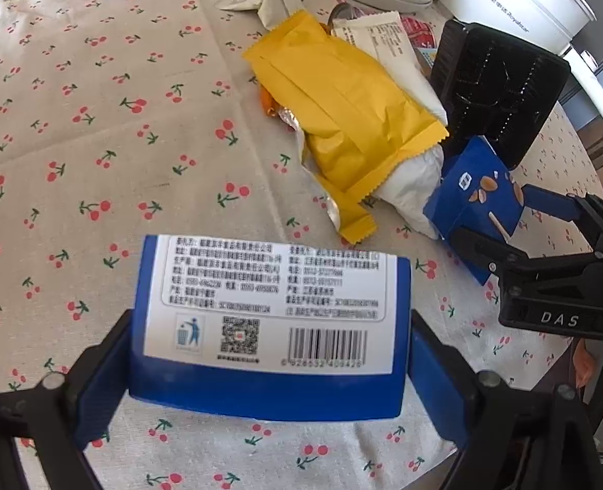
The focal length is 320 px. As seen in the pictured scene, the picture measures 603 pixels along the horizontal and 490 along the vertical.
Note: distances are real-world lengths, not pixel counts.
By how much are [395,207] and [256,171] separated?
9.0 cm

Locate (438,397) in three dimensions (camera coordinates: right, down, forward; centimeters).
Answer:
(4.1, 4.5, 7.9)

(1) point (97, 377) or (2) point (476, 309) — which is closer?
(1) point (97, 377)

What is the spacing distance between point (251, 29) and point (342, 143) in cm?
14.5

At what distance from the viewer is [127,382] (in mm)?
84

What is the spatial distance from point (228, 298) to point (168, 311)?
19mm

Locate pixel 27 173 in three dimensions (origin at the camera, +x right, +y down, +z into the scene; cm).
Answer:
(-16.4, -4.1, 13.4)

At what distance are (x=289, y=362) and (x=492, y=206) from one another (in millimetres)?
180

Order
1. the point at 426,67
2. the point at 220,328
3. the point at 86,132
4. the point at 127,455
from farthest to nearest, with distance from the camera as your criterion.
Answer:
the point at 426,67 > the point at 86,132 > the point at 127,455 > the point at 220,328

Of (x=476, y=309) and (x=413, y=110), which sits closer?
(x=413, y=110)

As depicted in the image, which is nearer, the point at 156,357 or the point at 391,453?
the point at 156,357

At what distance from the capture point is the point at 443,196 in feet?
0.611

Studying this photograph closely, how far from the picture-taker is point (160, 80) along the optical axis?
0.577 ft

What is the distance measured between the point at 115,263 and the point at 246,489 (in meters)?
0.137

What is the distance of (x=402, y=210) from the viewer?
0.608 feet

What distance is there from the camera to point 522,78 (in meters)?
0.158

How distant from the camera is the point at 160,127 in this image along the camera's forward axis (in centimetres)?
16.6

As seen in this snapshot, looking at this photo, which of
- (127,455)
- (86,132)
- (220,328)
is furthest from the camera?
(86,132)

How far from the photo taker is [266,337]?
9.1 cm

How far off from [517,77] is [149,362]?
0.255m

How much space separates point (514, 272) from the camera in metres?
0.135

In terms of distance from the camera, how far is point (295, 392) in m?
0.089

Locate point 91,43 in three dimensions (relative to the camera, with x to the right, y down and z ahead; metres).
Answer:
(-0.160, -0.157, 0.168)
